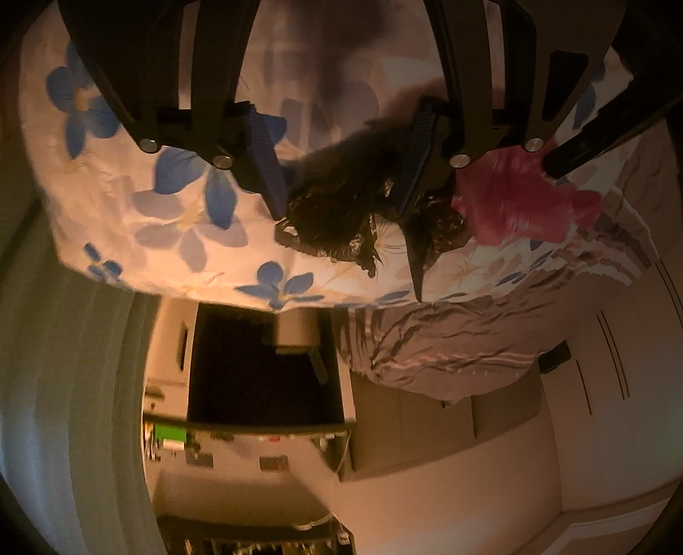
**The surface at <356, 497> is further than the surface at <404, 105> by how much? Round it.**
103 centimetres

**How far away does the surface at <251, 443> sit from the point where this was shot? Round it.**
126 centimetres

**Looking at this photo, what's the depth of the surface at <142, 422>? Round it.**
71 centimetres

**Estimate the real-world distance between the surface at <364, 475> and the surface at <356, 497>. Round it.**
19 centimetres

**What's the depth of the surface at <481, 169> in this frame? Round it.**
14 centimetres

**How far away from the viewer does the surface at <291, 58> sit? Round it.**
10 centimetres

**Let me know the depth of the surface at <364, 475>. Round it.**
119 centimetres

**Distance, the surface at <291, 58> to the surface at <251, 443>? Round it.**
169 centimetres

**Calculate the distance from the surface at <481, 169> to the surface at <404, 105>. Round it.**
6 centimetres

